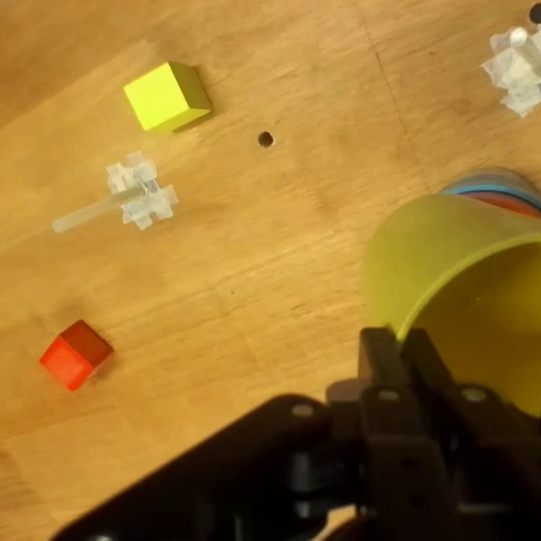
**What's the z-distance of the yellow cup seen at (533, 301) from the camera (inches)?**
8

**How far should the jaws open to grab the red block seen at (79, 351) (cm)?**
5

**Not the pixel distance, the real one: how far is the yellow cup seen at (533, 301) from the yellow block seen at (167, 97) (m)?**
0.24

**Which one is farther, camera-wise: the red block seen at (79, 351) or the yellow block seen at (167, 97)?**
red block

